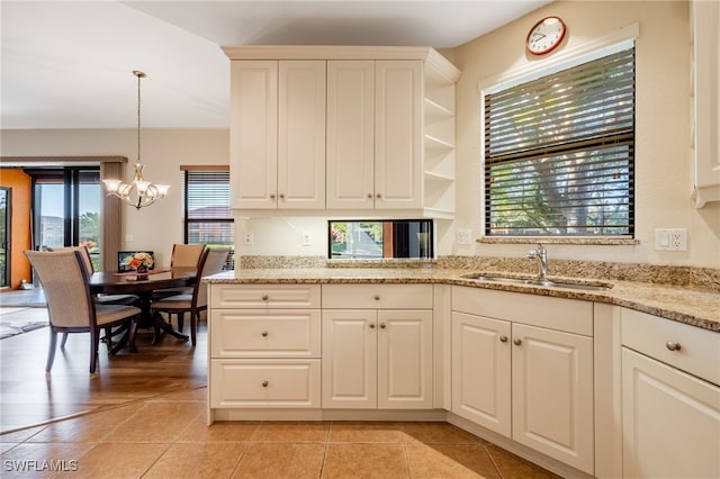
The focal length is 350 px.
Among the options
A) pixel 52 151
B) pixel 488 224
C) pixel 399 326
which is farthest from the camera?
pixel 52 151

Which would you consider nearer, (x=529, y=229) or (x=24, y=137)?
(x=529, y=229)

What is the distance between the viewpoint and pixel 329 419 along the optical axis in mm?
2129

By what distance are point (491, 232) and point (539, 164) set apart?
1.75ft

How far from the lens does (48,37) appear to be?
9.58 feet

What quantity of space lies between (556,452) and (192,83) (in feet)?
14.6

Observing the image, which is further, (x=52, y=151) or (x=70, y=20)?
(x=52, y=151)

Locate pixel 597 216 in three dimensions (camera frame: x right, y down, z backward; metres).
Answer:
(1.38, -0.13, -2.02)

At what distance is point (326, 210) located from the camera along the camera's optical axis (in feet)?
7.71

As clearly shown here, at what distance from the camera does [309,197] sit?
91.7 inches

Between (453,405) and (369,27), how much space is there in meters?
2.52

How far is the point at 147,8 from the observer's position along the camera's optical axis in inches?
88.2

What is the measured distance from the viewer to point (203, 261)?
12.1 ft

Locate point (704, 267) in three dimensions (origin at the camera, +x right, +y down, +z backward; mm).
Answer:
(1641, 131, -1652)

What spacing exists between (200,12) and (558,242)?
2718mm

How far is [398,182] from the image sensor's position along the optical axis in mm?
2307

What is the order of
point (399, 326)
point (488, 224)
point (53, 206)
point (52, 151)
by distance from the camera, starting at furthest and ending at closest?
point (53, 206) → point (52, 151) → point (488, 224) → point (399, 326)

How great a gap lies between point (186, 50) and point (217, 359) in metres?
2.72

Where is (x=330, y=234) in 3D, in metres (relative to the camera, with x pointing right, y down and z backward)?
(-0.23, -0.04, -2.67)

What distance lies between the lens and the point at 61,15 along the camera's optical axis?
2.61 metres

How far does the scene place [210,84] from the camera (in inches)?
153

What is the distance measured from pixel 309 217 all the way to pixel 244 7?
1420mm

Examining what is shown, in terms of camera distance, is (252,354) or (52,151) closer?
(252,354)
